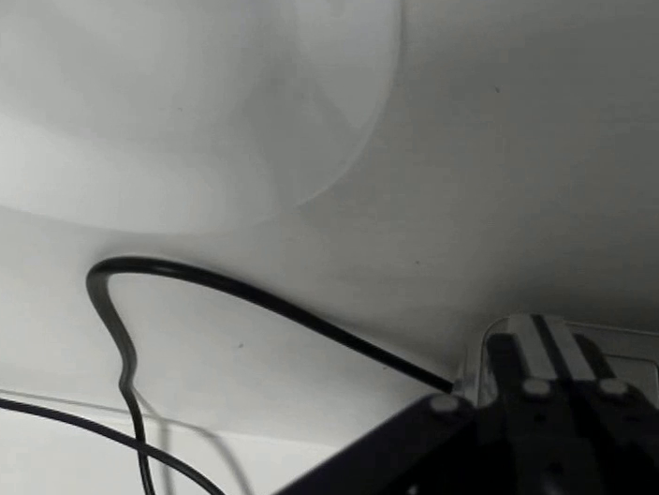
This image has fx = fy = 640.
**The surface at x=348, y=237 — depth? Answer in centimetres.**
23.9 centimetres.

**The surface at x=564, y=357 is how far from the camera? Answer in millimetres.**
138 millimetres.

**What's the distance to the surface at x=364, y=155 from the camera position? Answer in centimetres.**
19.7 centimetres.

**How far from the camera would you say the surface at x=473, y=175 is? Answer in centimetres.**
19.6 centimetres.

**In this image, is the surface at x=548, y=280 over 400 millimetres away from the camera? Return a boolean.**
False

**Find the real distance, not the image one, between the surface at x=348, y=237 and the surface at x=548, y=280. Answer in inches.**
3.1 inches.

